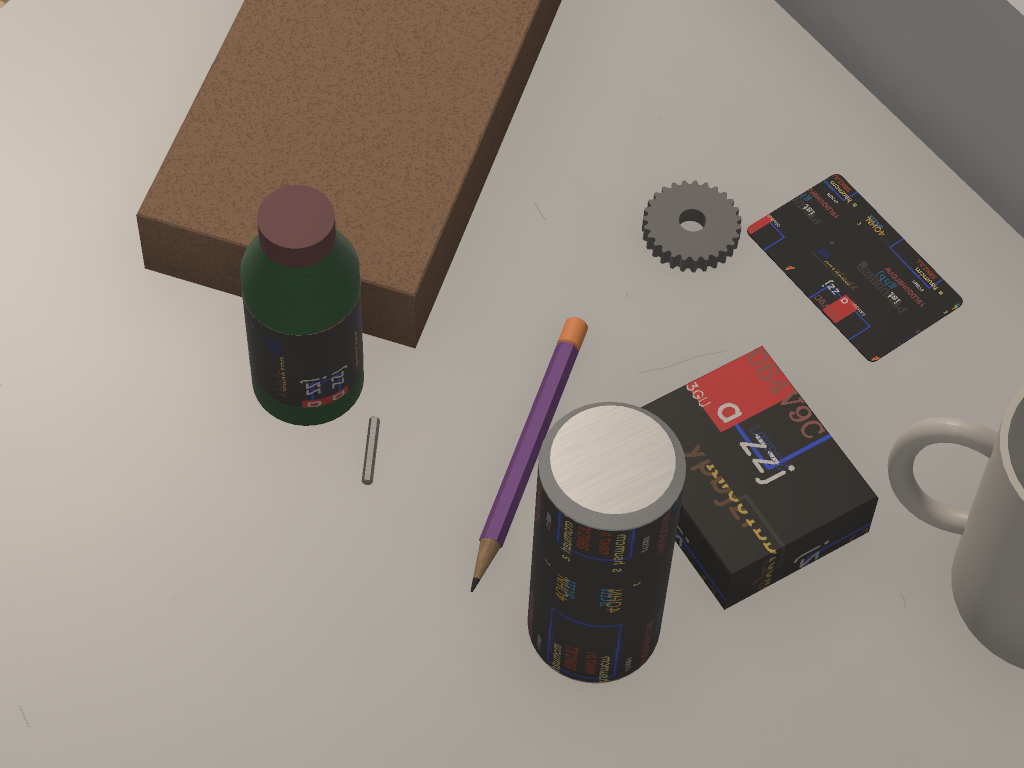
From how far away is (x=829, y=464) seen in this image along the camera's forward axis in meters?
1.067

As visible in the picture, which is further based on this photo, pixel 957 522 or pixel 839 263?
pixel 839 263

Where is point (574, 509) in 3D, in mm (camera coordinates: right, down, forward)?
(22, 44, 936)

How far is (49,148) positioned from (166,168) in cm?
8.2

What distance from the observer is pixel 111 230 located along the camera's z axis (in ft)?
3.788

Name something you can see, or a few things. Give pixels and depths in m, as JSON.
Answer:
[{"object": "can", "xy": [603, 540], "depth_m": 0.941}, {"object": "bottle", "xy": [302, 309], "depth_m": 1.033}]

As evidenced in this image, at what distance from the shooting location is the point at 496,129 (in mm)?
1162

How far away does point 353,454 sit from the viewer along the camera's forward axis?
3.602ft

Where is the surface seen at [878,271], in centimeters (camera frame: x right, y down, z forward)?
(16.0, -4.9, 115.3)

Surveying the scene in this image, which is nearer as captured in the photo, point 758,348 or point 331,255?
point 331,255

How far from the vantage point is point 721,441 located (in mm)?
1071

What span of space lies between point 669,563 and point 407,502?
0.141 metres

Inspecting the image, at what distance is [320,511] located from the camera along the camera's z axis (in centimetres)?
108.3

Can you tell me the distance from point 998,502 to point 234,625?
304 mm

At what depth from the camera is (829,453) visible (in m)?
1.070

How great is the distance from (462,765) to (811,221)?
301 millimetres

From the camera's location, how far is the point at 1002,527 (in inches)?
39.18

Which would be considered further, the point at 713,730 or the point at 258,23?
the point at 258,23
